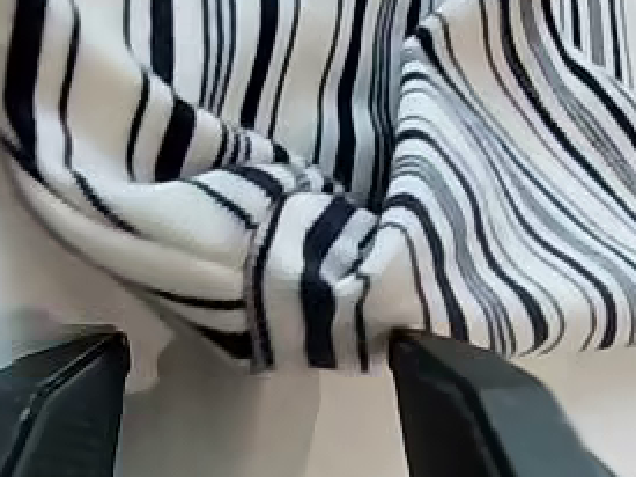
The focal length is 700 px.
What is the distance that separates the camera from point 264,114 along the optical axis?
11.3cm

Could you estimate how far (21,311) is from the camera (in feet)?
0.301

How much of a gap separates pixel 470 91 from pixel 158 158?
68 millimetres

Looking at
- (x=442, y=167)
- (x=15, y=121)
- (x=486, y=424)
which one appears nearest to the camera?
(x=486, y=424)

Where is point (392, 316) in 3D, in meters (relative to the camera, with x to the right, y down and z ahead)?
(0.010, 0.011, 0.100)

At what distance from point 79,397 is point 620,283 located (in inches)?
4.37

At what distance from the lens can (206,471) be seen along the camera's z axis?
105mm

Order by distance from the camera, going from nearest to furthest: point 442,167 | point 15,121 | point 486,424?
point 486,424, point 15,121, point 442,167

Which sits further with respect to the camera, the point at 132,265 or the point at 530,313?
the point at 530,313

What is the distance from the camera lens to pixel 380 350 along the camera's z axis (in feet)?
0.333

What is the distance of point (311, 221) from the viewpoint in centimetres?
9.9

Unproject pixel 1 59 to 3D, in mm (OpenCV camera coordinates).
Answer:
(-41, -23, 91)

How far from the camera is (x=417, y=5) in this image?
13.9cm

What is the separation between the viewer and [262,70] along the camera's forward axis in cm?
11.4

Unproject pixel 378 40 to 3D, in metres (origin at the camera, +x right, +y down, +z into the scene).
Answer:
(0.010, -0.035, 0.131)

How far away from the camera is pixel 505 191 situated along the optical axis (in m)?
0.135

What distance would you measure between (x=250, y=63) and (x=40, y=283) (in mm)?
48

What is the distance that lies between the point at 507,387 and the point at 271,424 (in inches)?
1.99

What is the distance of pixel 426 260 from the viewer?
10.8cm

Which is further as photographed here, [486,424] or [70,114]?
[70,114]

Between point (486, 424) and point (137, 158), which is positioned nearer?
point (486, 424)

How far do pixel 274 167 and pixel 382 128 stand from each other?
0.030 meters
